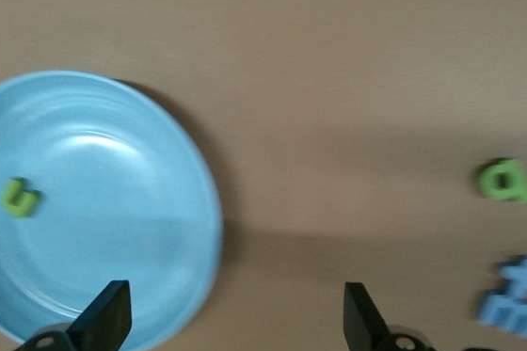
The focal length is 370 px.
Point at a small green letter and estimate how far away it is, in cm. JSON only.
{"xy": [21, 199], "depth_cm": 26.1}
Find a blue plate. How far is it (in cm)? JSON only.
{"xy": [143, 180], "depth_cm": 25.4}
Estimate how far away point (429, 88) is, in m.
0.24
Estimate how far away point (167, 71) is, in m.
0.25
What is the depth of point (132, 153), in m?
0.25
